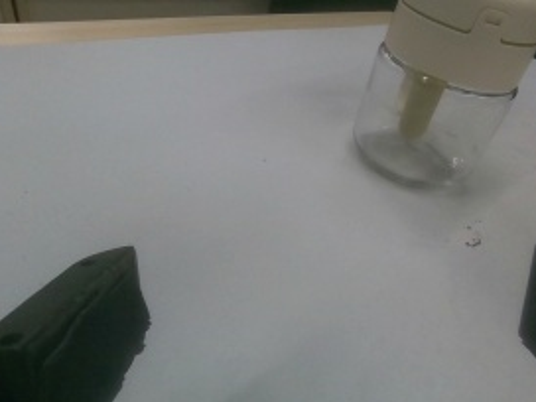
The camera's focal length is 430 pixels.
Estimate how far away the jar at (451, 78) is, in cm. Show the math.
Actual size ~ 8.2 cm
Endpoints: (380, 44), (510, 106)
Size in the image = sqrt((510 - 380)**2 + (106 - 44)**2) = 144 px
Depth = focal length * actual size / size in the image = 430 * 8.2 / 144 = 24.5 cm
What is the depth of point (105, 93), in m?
0.283
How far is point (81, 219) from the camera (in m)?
0.199
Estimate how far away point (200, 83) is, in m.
0.319
